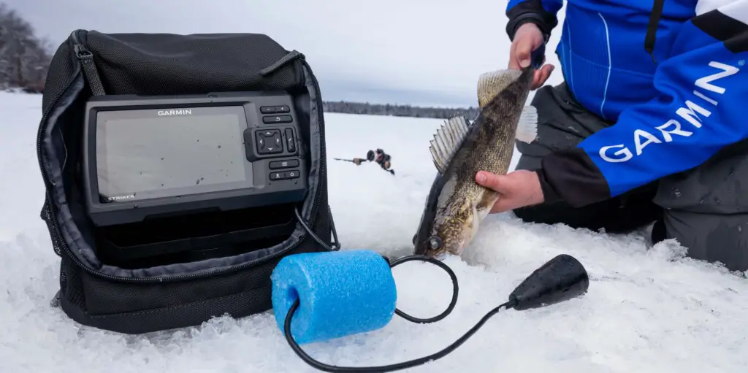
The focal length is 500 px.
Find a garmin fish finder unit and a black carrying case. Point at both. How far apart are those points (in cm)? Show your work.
Garmin fish finder unit: at (192, 175), depth ~ 48.6 cm
Black carrying case: at (166, 77), depth ~ 51.8 cm
Offset in the image plane ~ 10.9 cm
Depth offset = 51.8 - 48.6 = 3.2 cm
Distance = sqrt(offset in the image plane**2 + depth offset**2) = sqrt(10.9**2 + 3.2**2) = 11.4 cm
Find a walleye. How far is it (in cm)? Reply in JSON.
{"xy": [472, 158], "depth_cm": 78.2}
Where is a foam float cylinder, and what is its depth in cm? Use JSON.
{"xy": [334, 293], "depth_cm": 39.7}
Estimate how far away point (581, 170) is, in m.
0.724
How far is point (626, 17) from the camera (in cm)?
79.6
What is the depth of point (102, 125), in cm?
47.0
